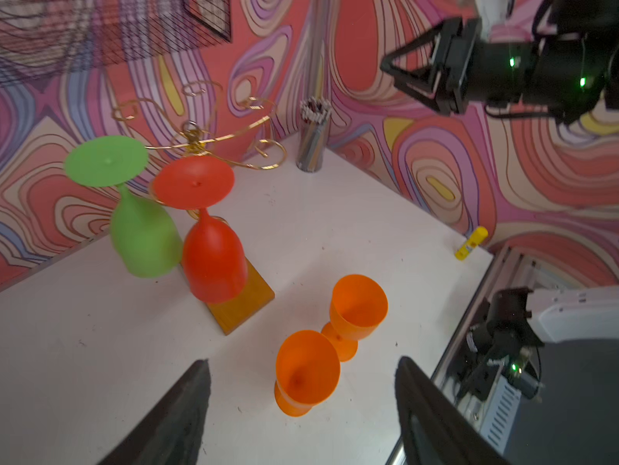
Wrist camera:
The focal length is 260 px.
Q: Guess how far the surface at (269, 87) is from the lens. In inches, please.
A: 30.9 in
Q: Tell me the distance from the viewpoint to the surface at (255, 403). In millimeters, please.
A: 442 mm
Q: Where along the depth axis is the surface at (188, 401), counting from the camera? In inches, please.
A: 2.9 in
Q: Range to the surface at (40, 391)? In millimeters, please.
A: 411 mm
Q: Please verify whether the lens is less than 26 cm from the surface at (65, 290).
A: no
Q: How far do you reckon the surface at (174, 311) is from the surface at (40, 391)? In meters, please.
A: 0.224 m
